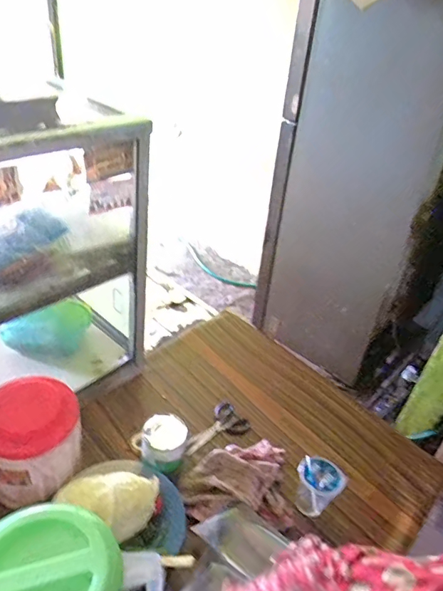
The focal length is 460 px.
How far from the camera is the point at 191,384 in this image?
3.286ft

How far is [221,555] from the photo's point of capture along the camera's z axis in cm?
69.6

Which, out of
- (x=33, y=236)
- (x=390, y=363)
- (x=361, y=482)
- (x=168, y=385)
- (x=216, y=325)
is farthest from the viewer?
(x=390, y=363)

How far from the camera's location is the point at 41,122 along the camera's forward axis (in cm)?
60.8

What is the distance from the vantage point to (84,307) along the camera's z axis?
3.289 ft

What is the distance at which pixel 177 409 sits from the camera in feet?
3.12

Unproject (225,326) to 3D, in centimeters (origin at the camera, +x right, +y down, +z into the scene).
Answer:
(1.0, 7.8, 115.7)

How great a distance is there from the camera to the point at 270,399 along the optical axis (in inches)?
38.58

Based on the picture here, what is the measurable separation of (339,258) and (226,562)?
1160 mm

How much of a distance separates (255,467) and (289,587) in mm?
461

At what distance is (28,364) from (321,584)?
2.475ft

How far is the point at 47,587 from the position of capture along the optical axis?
0.44m

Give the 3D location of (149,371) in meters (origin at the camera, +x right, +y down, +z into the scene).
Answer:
(-0.156, 0.166, 1.003)

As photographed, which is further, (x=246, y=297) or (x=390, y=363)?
(x=246, y=297)

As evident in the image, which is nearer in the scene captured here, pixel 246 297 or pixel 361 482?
pixel 361 482

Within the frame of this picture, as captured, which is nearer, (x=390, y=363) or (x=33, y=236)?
(x=33, y=236)

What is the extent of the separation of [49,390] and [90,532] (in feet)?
0.96

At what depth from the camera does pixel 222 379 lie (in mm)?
1022

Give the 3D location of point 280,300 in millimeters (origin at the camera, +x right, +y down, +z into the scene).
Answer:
(261, 24, 2037)

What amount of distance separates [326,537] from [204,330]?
0.53 meters

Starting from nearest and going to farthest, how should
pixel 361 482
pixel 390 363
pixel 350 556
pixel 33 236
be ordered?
pixel 350 556 → pixel 33 236 → pixel 361 482 → pixel 390 363

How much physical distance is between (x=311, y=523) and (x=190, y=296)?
649mm

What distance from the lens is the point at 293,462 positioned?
0.89 meters
